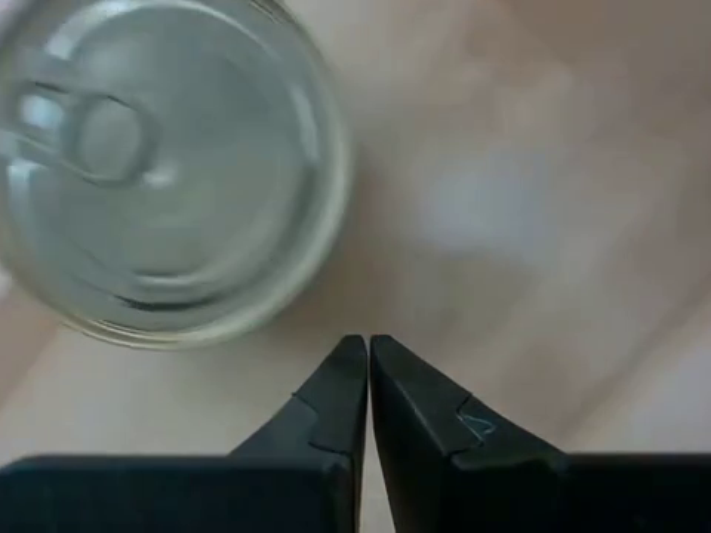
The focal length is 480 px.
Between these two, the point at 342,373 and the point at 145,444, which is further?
the point at 145,444

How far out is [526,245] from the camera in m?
0.149

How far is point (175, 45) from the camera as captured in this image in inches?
5.13

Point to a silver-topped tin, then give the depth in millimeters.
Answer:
(159, 171), 136 millimeters

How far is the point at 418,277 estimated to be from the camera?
0.149m

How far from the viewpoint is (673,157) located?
14.9 cm

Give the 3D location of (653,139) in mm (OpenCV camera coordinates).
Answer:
(88, -38, 148)

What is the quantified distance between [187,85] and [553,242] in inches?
4.62

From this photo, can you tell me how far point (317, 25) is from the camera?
14.0 centimetres

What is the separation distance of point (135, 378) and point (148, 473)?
12.7 cm

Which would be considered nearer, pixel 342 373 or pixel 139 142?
pixel 342 373

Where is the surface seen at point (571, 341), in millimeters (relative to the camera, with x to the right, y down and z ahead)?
(67, 23, 153)

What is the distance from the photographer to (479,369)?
0.501 feet

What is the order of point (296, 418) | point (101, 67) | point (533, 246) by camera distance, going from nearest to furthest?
1. point (296, 418)
2. point (101, 67)
3. point (533, 246)

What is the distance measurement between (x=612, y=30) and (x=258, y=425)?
0.524ft

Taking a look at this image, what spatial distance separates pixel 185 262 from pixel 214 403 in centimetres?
4.6

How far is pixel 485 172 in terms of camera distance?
14.7cm

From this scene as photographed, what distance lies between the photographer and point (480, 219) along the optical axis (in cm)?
14.8
